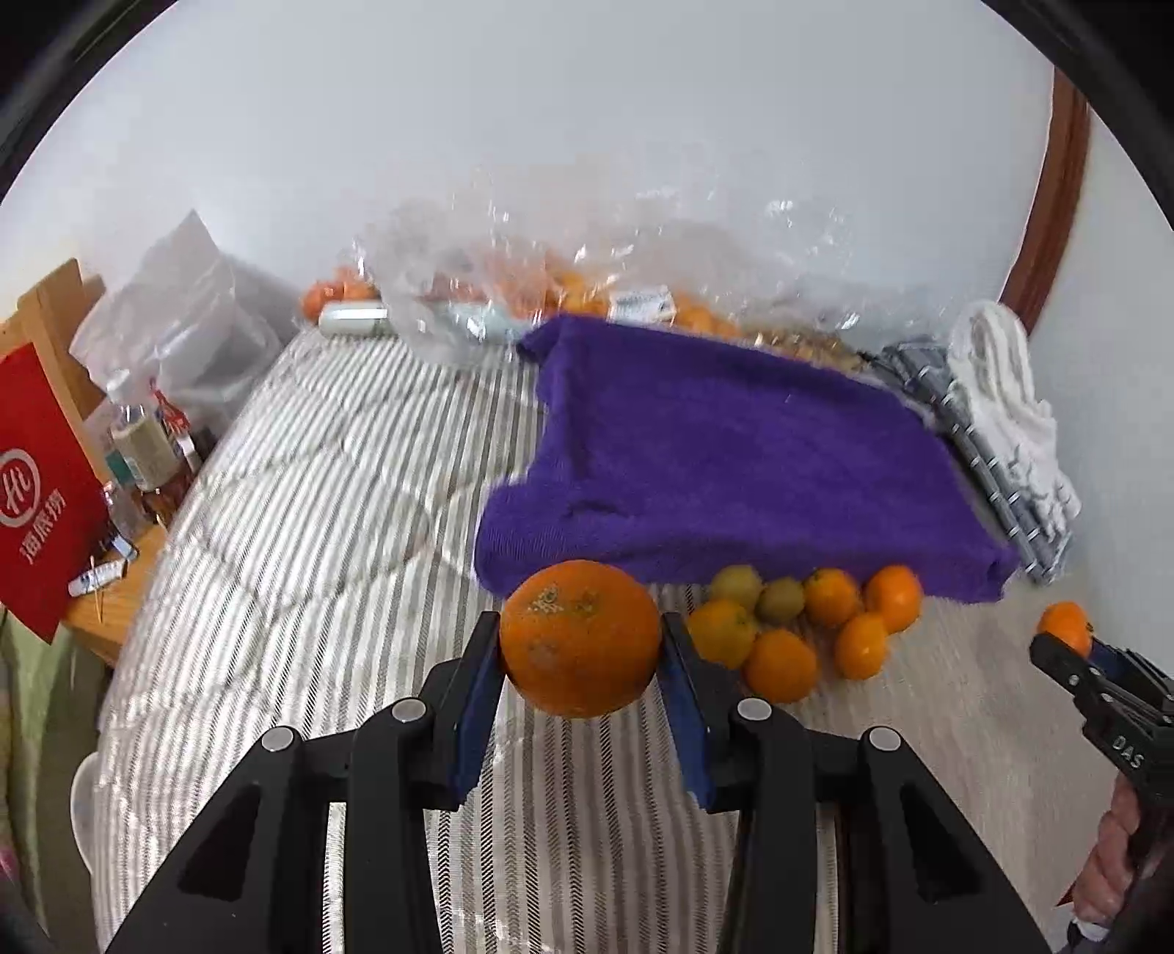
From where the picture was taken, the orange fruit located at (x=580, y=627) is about 9.9 cm away.
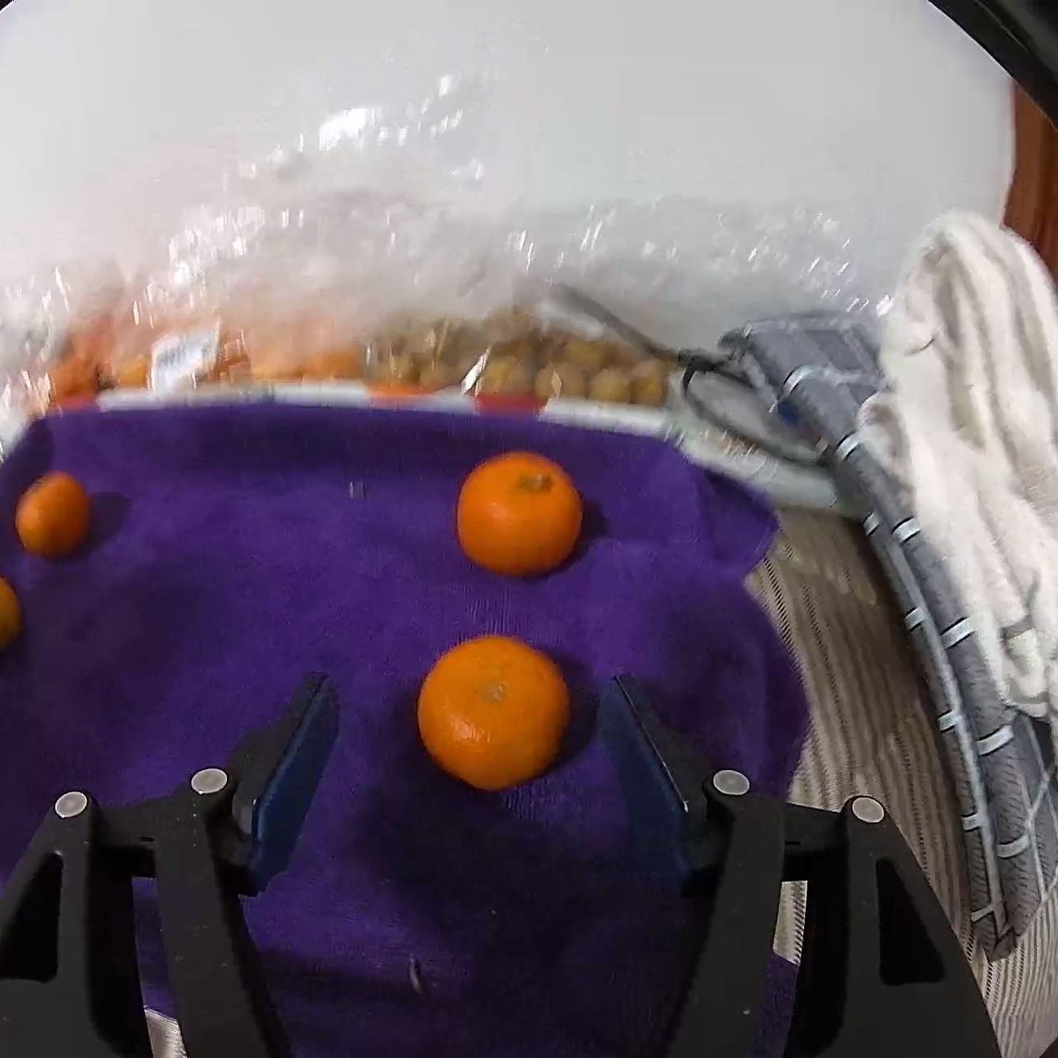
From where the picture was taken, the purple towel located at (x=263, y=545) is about 18.2 cm away.
